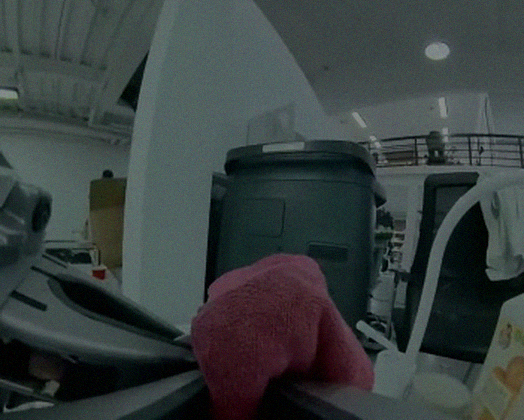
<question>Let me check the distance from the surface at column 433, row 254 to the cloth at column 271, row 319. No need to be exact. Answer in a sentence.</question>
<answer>The actual distance between the surface at column 433, row 254 and the cloth at column 271, row 319 is close to 271 millimetres.</answer>
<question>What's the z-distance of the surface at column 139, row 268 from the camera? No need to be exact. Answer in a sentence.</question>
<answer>The camera is separated from the surface at column 139, row 268 by 617 millimetres.</answer>
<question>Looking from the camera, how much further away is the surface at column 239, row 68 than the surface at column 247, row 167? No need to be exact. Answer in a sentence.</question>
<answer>The surface at column 239, row 68 sits deeper in the scene than the surface at column 247, row 167, by 1384 millimetres.</answer>
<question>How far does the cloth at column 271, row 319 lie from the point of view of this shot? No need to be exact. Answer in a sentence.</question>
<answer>As far as I can tell, the cloth at column 271, row 319 is 79 millimetres from the camera.</answer>
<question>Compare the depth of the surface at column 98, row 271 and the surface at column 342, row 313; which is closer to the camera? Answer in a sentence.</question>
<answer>Between the surface at column 98, row 271 and the surface at column 342, row 313, the one more in the foreground is the surface at column 342, row 313.</answer>
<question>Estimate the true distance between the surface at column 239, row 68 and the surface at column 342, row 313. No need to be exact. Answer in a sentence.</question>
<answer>distance from the surface at column 239, row 68 to the surface at column 342, row 313 is roughly 2398 millimetres</answer>
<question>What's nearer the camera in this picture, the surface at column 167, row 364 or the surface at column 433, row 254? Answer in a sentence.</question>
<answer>Comparing the surface at column 167, row 364 with the surface at column 433, row 254, the nearer to the camera is the surface at column 167, row 364.</answer>
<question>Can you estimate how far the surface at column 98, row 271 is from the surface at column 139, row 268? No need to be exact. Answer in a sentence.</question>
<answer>The surface at column 139, row 268 and the surface at column 98, row 271 are 456 millimetres apart.</answer>
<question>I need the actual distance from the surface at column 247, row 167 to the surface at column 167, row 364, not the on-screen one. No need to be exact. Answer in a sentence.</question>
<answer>The segment joining the surface at column 247, row 167 and the surface at column 167, row 364 has a length of 762 millimetres.</answer>
